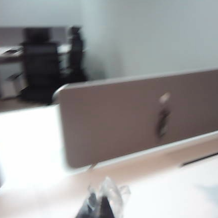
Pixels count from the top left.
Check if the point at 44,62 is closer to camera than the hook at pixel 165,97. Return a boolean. false
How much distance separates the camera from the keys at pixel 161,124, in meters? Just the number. 0.916
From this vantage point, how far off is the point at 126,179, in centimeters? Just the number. 81.7
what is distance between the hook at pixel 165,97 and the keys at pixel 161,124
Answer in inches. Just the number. 4.5
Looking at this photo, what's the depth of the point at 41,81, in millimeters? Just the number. 3122
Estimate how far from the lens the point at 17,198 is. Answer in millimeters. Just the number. 752
